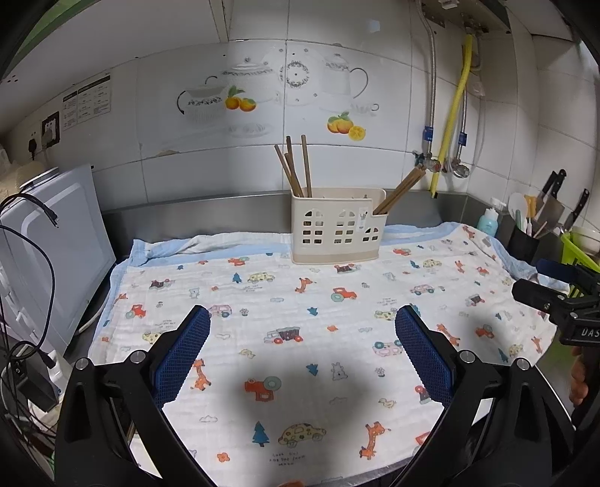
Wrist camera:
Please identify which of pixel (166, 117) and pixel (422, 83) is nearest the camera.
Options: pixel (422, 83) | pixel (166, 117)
pixel (166, 117)
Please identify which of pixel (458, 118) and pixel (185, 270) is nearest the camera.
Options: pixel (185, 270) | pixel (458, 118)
pixel (185, 270)
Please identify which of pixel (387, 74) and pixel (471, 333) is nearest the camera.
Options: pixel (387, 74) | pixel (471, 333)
pixel (471, 333)
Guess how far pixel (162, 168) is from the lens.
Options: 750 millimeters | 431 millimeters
431 millimeters
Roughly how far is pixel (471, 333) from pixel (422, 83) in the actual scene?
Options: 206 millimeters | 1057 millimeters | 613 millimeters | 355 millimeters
613 millimeters
